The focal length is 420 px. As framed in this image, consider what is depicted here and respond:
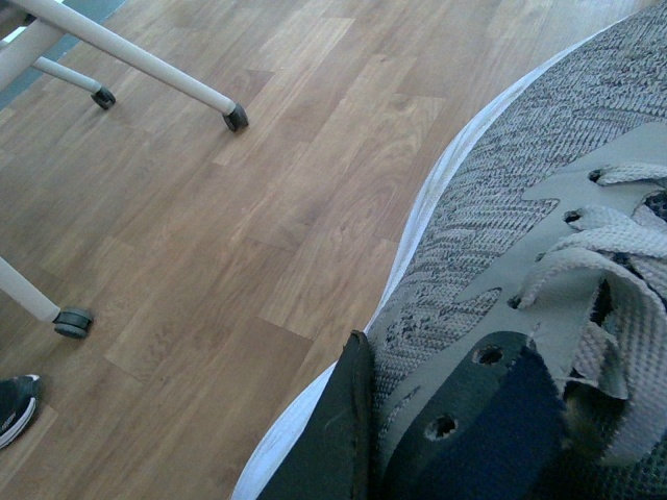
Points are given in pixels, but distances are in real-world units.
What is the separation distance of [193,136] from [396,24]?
56.3 cm

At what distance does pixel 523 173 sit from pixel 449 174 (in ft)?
0.223

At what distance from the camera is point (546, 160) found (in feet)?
0.353

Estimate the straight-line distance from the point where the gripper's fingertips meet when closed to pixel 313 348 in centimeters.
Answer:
51.1

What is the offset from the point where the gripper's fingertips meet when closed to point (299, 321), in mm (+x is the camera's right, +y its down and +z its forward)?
(-59, 78, 530)

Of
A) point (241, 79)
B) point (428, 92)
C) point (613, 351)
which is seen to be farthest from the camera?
point (241, 79)

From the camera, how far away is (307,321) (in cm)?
62.6

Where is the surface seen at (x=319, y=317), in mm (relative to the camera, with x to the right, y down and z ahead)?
(-20, 92, 625)

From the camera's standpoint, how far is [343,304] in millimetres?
620

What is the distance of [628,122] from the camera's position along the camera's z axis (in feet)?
0.342

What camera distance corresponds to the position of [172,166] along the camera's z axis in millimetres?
963

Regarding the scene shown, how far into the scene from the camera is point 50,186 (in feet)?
3.516

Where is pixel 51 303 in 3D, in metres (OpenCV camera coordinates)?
(-0.533, 0.090, 0.781)

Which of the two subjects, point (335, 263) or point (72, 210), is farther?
point (72, 210)

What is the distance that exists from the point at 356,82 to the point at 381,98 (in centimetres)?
9.4

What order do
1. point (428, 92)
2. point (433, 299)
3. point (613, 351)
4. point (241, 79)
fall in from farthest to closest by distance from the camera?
point (241, 79) → point (428, 92) → point (433, 299) → point (613, 351)

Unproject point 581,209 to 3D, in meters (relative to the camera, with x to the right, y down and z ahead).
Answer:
(0.051, -0.010, 0.085)

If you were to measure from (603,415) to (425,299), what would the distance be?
0.128ft

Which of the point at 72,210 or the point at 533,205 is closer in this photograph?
the point at 533,205

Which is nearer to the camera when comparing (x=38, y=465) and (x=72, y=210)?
(x=38, y=465)

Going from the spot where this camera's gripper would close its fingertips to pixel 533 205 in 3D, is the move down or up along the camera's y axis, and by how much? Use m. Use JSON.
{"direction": "up", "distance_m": 0.033}

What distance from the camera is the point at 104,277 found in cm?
83.6

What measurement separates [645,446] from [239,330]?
2.085 ft

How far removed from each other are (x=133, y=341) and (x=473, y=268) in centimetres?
75.7

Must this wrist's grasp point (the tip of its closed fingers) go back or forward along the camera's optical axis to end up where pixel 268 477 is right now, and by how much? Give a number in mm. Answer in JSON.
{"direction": "forward", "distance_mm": 30}

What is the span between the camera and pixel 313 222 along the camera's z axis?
0.734m

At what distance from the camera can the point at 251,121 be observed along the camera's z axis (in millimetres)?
961
